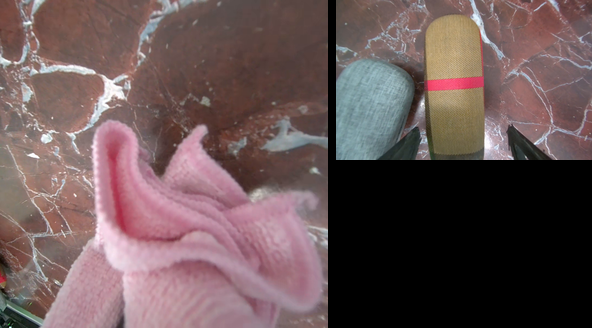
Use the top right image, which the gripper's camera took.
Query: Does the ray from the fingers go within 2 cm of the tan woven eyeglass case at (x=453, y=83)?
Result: no
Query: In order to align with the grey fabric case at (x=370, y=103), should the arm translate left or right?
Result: For the grey fabric case at (x=370, y=103), it's left.
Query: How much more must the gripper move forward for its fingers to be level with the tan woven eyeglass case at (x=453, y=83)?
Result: That'd be 0.8 cm.
